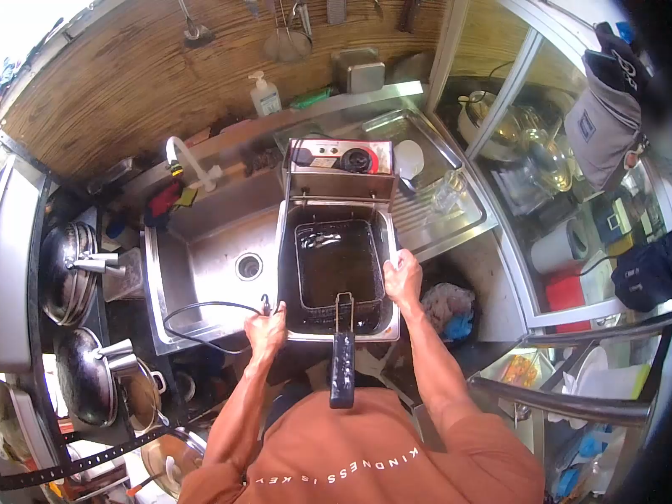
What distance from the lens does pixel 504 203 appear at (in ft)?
2.63

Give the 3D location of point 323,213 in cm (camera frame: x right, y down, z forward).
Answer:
(-3.0, -9.2, 61.5)

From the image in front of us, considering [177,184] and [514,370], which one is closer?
[514,370]

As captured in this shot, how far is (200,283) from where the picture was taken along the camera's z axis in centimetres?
93.7

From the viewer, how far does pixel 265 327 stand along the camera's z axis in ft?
1.51

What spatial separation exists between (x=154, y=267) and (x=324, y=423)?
0.73 meters

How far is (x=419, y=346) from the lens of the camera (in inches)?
17.84

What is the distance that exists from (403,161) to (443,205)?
0.607ft

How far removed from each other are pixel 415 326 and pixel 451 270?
897 millimetres

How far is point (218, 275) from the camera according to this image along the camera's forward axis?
961 millimetres

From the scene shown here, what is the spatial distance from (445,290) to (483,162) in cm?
66.1

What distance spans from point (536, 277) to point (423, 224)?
49.8 centimetres

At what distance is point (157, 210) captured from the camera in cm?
75.4

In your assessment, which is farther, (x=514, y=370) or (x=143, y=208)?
(x=143, y=208)

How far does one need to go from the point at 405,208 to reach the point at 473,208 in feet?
0.82

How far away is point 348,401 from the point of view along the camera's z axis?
36.6cm

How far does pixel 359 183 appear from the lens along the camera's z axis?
631 millimetres

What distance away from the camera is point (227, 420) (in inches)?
13.86

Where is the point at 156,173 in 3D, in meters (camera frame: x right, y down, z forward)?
(-0.627, -0.282, 0.724)

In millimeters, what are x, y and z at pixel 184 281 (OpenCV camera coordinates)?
(-616, 123, 928)
